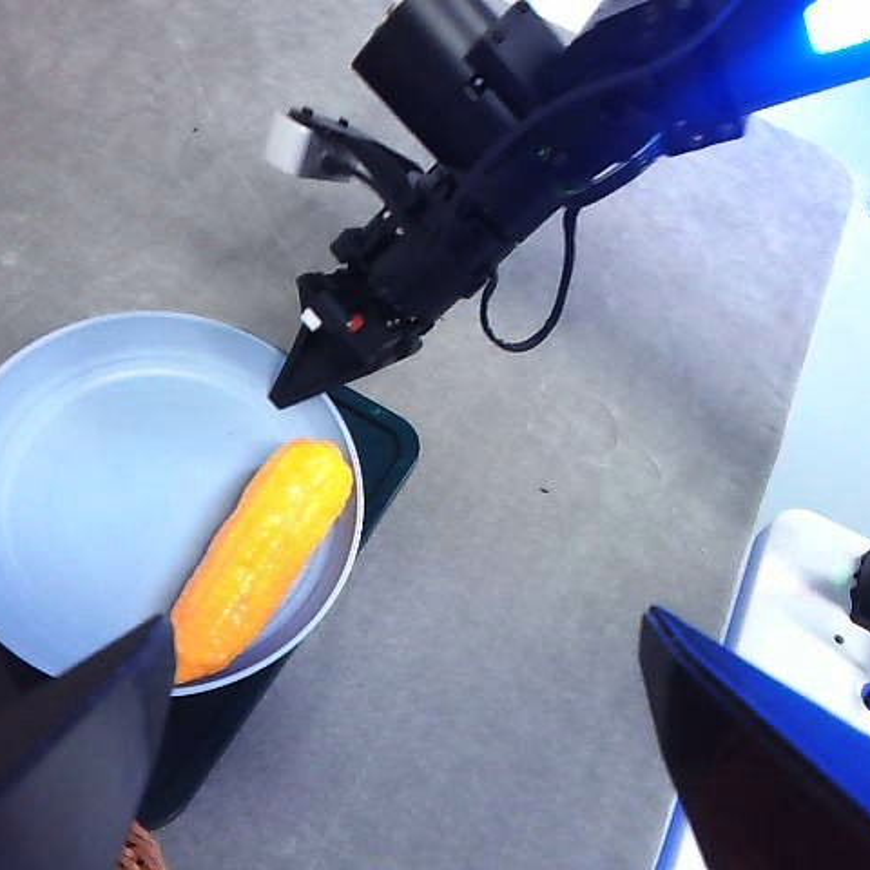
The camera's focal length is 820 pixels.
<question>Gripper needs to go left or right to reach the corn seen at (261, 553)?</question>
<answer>left</answer>
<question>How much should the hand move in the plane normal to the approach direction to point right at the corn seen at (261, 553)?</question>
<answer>7.6 cm left; 13.0 cm down</answer>
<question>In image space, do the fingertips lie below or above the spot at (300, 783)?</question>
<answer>above</answer>
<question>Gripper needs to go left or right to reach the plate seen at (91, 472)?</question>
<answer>left</answer>
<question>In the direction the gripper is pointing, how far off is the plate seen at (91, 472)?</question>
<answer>roughly 32.3 cm</answer>
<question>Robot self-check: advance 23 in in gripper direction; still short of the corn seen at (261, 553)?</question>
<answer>no</answer>
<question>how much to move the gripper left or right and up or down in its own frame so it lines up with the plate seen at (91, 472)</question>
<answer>18.0 cm left; 11.0 cm down</answer>
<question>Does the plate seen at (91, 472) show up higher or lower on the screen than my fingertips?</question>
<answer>higher</answer>
